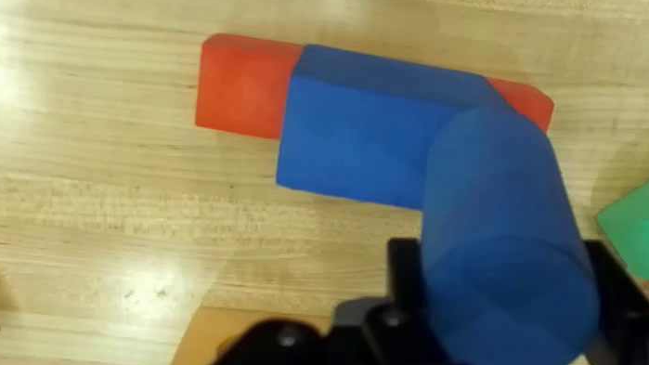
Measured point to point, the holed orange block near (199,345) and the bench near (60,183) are 10.7 cm apart.
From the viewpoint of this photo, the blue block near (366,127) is 21.3 cm away.
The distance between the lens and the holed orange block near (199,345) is 32.9 cm.
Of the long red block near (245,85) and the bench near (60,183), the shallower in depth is the long red block.
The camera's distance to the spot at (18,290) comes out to 37.0 cm.
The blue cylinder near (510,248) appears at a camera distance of 13.6 cm.
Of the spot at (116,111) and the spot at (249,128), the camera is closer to the spot at (249,128).
